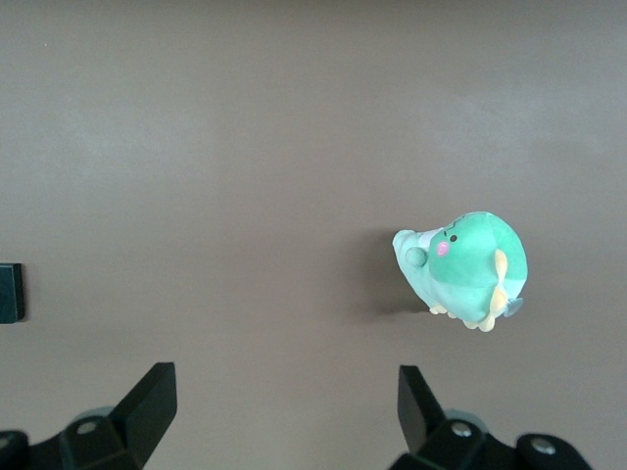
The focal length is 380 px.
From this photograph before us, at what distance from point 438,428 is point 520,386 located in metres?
0.616

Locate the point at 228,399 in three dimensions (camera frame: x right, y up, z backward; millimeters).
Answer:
(-133, -248, -576)

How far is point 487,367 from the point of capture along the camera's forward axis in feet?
1.980

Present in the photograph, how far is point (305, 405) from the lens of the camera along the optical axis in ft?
1.926

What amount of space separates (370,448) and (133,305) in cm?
43.2

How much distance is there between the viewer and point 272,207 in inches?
21.55

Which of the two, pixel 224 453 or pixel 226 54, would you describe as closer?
pixel 226 54

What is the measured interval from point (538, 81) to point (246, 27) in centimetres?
43.1

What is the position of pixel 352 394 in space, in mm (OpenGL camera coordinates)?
(57, -247, -591)

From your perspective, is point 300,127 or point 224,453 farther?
point 224,453

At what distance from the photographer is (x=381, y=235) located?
0.565m

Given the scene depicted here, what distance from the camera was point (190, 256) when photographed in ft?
1.792

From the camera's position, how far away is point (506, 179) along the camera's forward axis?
57.0 centimetres

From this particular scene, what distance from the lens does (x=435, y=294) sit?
18.10 inches

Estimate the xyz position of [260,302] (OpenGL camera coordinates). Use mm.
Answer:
(-83, -97, -562)

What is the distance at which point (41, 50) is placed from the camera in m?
0.499

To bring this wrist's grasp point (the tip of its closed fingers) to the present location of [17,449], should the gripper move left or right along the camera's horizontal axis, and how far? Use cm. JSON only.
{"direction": "left", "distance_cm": 6.5}

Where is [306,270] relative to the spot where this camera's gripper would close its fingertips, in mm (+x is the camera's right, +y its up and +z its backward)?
(-4, 9, -398)

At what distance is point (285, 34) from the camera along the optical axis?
521 millimetres

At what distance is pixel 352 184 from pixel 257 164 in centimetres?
13.9

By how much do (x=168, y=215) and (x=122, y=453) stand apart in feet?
1.565

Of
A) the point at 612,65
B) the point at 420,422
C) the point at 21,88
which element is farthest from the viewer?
the point at 612,65

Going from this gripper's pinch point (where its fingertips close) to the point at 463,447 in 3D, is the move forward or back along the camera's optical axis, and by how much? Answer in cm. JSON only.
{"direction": "back", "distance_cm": 6.7}

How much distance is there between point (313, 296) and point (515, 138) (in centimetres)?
38.4

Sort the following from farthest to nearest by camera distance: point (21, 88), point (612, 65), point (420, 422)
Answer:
point (612, 65) > point (21, 88) > point (420, 422)

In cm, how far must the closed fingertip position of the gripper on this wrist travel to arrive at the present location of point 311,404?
47.0
